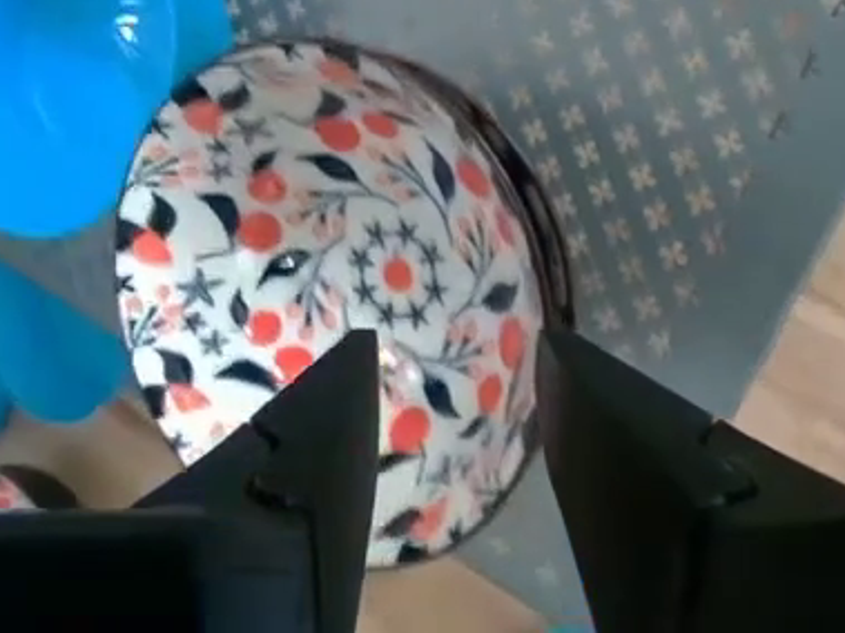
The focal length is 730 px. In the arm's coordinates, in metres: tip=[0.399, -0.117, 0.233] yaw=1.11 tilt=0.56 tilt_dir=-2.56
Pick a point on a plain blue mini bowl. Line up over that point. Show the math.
Plain blue mini bowl: at (59, 362)
Going straight down, the gripper lands at: (616, 271)
Gap right in the image ≈ -0.377 m
Gap up in the image ≈ -0.099 m
Image right, in the arm's axes = (cos(yaw), sin(yaw)) = (cos(1.11), sin(1.11)) = (0.445, 0.896)
Image up, in the arm's axes = (-sin(yaw), cos(yaw)) = (-0.896, 0.445)
Move = gap right · image right + gap up · image up = -0.377 · (0.445, 0.896) + (-0.099) · (-0.896, 0.445) = (-0.079, -0.382) m
New position = tip + move = (0.399, -0.117) + (-0.079, -0.382) = (0.320, -0.499) m
Distance to move = √((-0.079)² + (-0.382)²) = 0.390 m
Lined up to begin with (within 0.02 m)? 0.390 ≥ 0.02, so no
